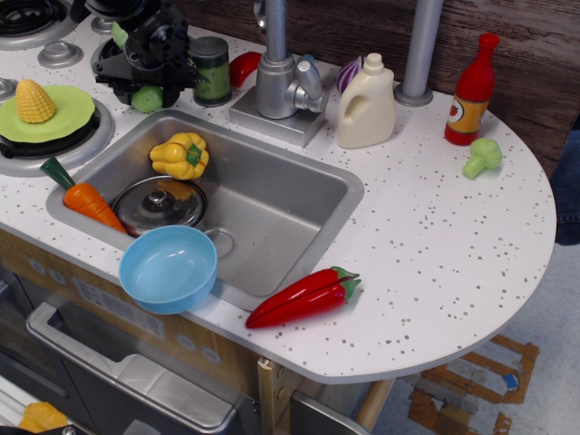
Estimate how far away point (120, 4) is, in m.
0.37
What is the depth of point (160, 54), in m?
0.48
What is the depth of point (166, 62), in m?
0.50
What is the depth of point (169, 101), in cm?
60.0
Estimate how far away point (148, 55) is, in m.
0.48
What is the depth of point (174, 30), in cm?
45.2
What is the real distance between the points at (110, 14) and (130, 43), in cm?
13.4
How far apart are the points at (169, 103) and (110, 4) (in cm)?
24.0
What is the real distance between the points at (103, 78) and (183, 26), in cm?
12.2
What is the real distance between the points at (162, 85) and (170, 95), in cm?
1.3
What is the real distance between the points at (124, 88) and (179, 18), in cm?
11.2
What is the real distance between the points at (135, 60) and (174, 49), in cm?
4.3
